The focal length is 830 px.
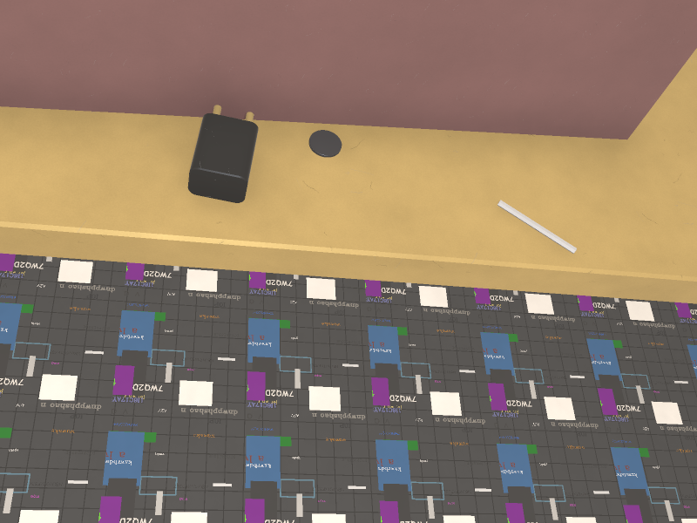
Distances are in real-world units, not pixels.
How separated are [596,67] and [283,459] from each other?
2.609 feet

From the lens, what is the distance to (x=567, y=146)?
54.9 cm

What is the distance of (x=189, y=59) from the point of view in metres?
0.46

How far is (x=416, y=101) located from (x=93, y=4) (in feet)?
0.63

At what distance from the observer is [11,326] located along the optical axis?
1.17 m

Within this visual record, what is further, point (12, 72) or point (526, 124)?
point (526, 124)

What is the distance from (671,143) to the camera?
0.57 m

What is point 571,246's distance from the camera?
1.637 ft

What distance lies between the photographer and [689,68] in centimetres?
62.1

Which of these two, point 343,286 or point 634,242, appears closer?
point 634,242

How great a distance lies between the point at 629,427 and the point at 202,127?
1.04 metres

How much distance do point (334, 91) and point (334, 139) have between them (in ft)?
0.10

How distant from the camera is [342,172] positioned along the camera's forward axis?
49.6 cm

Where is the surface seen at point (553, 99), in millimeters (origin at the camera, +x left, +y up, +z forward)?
(-128, 101, 520)

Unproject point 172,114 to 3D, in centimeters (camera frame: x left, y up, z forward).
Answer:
(10.4, 8.6, 49.0)

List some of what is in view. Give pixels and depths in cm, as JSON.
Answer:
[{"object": "plug", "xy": [223, 157], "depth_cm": 45.2}, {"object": "coin", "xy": [325, 143], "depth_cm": 50.2}]

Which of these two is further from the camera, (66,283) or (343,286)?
(343,286)

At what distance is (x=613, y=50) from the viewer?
1.603ft
